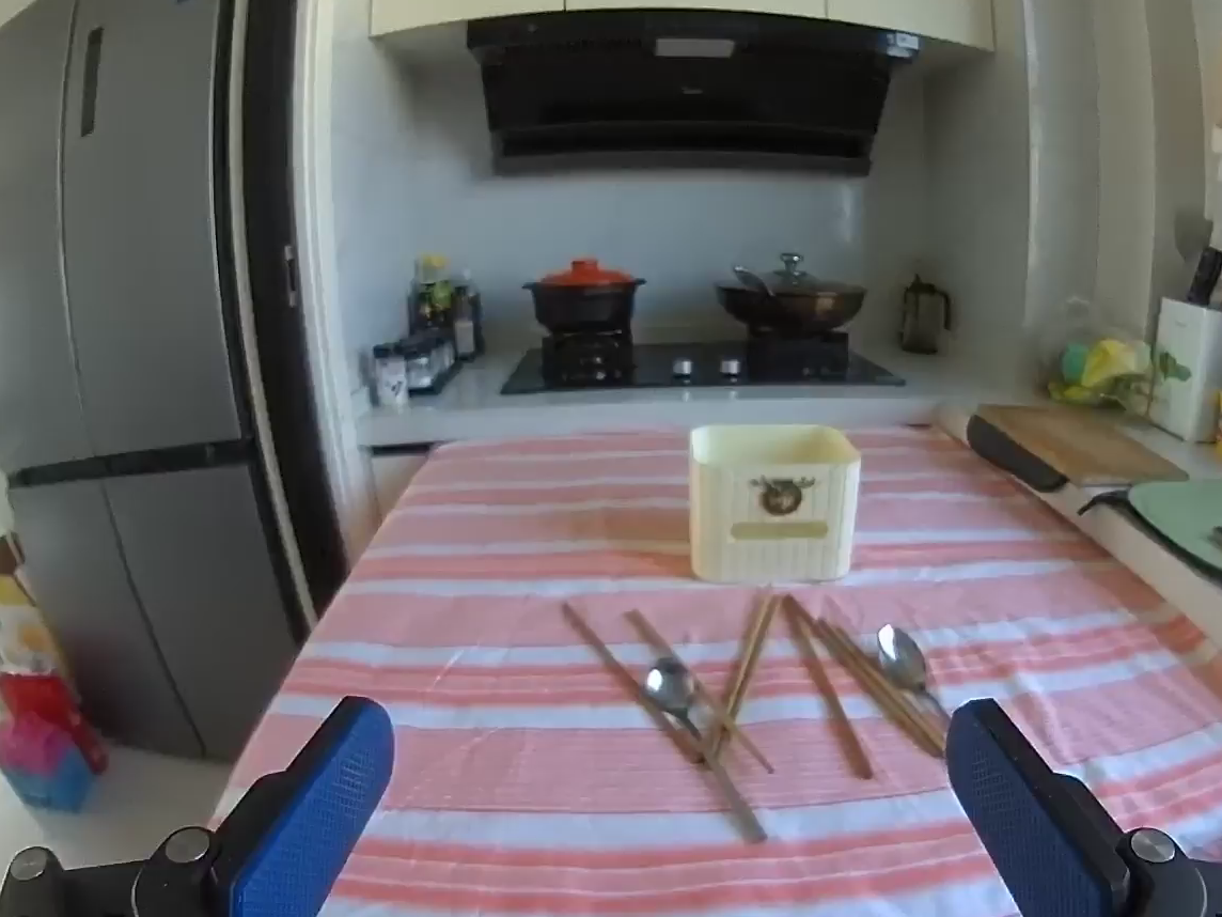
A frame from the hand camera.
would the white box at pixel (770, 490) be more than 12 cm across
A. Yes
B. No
A.
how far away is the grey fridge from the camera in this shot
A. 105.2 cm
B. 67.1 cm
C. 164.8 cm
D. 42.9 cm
A.
